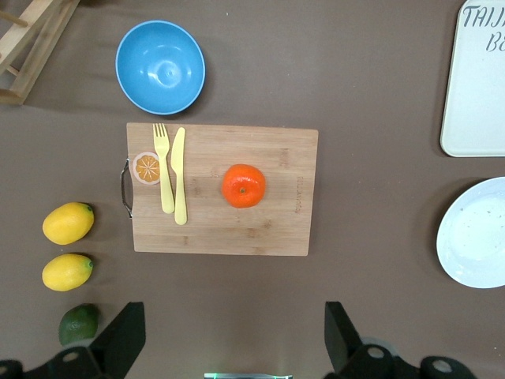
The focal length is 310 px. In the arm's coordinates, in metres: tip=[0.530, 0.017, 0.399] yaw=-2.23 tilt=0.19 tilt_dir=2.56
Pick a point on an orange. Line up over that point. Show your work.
Orange: at (245, 183)
Going straight down, the gripper lands at: (245, 173)
Gap right in the image ~ 0.000 m
Gap up in the image ~ -0.014 m
Image right, in the arm's axes = (cos(yaw), sin(yaw)) = (cos(-2.23), sin(-2.23)) = (-0.612, -0.790)
Image up, in the arm's axes = (-sin(yaw), cos(yaw)) = (0.790, -0.612)
Move = gap right * image right + gap up * image up = 0.000 * (-0.612, -0.790) + (-0.014) * (0.790, -0.612) = (-0.011, 0.009) m
Goal = tip + move = (0.530, 0.017) + (-0.011, 0.009) = (0.519, 0.026) m
Length of the move = sqrt((-0.011)**2 + 0.009**2) = 0.014 m
Lined up to begin with (within 0.02 m)? 0.014 < 0.02, so yes
